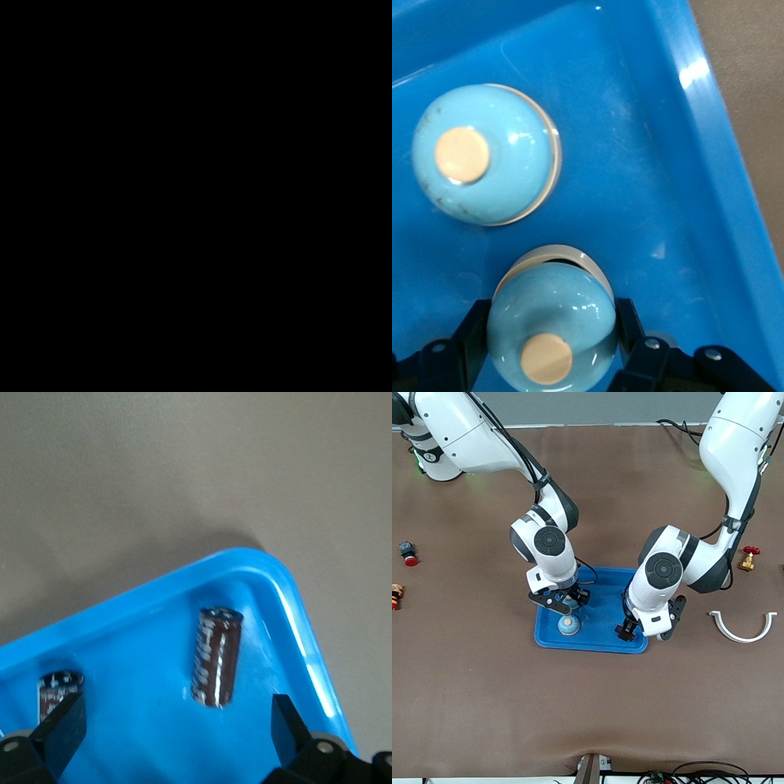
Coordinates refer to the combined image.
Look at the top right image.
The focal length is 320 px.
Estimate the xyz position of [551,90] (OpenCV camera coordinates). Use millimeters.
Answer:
(-18, -50, 150)

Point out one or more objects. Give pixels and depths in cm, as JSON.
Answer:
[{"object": "light blue bell", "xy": [557, 306], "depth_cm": 12.4}]

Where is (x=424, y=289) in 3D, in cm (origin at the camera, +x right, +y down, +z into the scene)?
(-8.7, 5.0, 16.4)

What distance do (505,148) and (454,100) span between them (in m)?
0.028

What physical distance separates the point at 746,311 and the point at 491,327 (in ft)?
0.344

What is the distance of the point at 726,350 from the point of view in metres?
0.105

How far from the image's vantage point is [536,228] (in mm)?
158

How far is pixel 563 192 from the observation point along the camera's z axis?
15.5 cm

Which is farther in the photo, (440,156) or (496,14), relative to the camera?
(496,14)

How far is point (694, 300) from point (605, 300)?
0.051 m

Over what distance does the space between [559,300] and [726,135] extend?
0.089 meters

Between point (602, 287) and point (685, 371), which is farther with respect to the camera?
point (602, 287)

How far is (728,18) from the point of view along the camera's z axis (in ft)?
0.483

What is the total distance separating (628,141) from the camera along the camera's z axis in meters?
0.151

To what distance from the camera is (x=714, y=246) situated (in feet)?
0.446

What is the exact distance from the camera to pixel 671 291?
0.157 metres

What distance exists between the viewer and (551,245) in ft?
0.516

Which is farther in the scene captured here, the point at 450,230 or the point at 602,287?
the point at 450,230
